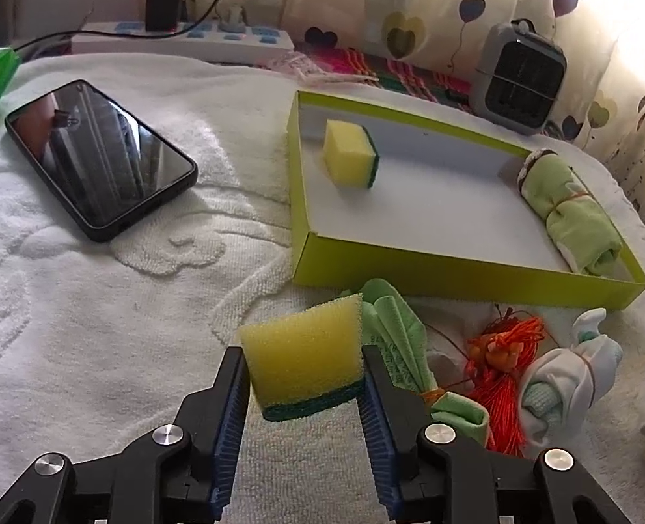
Q: Check whether the distance from the camera to the spot at pixel (37, 159) exceeds 16 cm. Return JSON.
A: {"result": true}
Q: So how far away from us is the spot at pixel (152, 8) in this picture? [centimeters] Return JSON.
A: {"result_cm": 34}
Q: is the spot at pixel (142, 142) closer than 10 cm to the camera
Return JSON.
A: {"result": false}
Q: Would you say the shallow cardboard tray at (464, 278) sits under 9.2 cm away from the camera? Return JSON.
A: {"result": false}
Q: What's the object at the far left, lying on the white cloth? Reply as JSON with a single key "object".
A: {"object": "black smartphone"}
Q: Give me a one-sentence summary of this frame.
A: A gripper holds a yellow and green sponge above a white towel-like cloth, with a shallow green box holding another sponge and a rolled green cloth, a phone, and some small cloth bundles around it.
